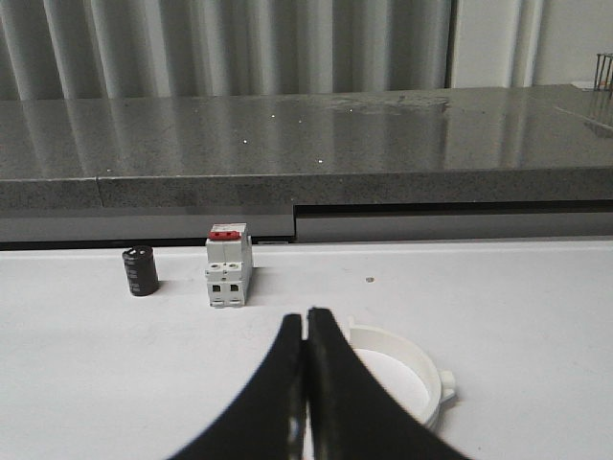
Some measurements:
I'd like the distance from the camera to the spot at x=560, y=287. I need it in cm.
49.1 centimetres
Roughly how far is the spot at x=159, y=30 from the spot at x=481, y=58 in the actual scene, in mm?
719 millimetres
